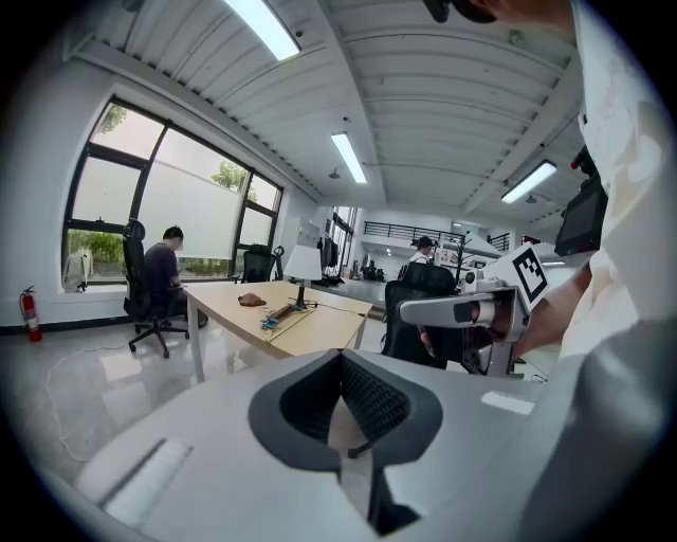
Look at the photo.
Between the spot at pixel (x=312, y=163) and the spot at pixel (x=433, y=178), which is nearer the lens?
Options: the spot at pixel (x=312, y=163) | the spot at pixel (x=433, y=178)
the spot at pixel (x=433, y=178)
Find out if the spot at pixel (x=339, y=234) is farther than 3 m from the camera
Options: No | Yes
Yes
Which is closer to where the photo was taken from, the spot at pixel (x=288, y=132) or the spot at pixel (x=219, y=364)?
Options: the spot at pixel (x=288, y=132) | the spot at pixel (x=219, y=364)
the spot at pixel (x=219, y=364)
depth of the spot at pixel (x=387, y=145)
Options: 1.1 m | 1.9 m | 6.2 m | 3.4 m
1.9 m
